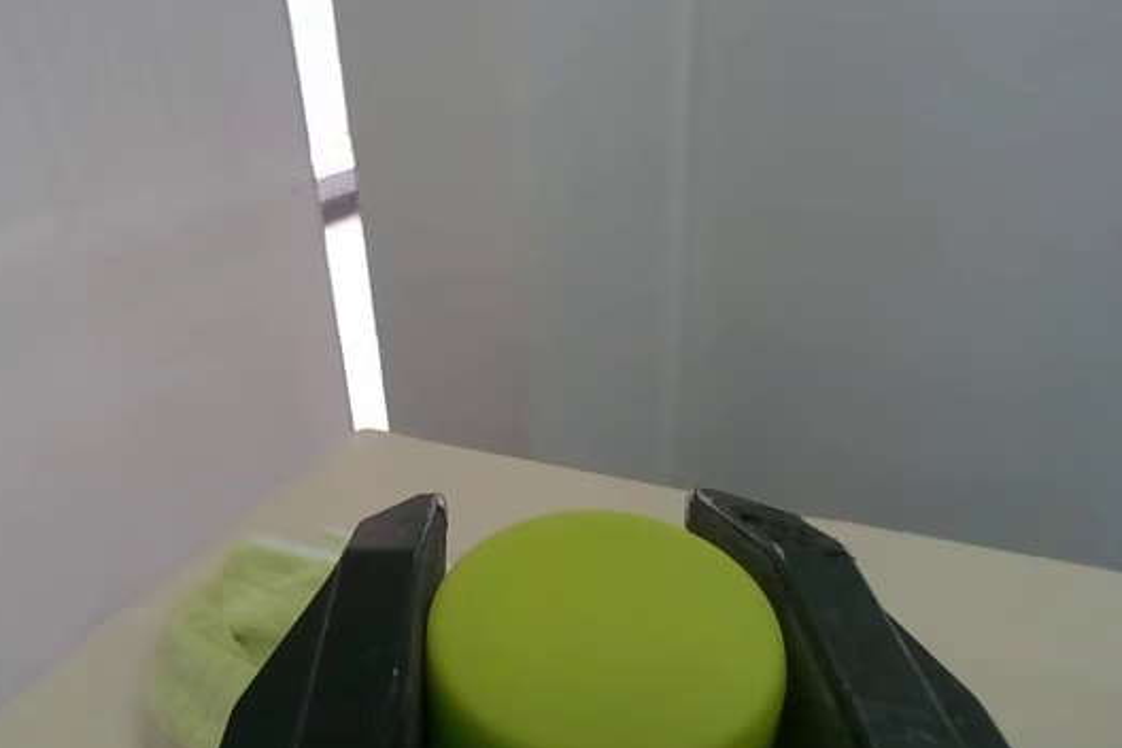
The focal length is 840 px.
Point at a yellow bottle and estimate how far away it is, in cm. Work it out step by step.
Position in the image: (606, 651)
Edge pixels: (430, 729), (772, 729)
Span in pixels = 772 - 430 = 342 px
Actual span ≈ 2.7 cm
Depth = focal length * actual span / span in pixels = 840 * 2.7 / 342 = 6.6 cm
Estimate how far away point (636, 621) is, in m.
0.071
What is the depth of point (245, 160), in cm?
65.4
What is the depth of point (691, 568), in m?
0.076
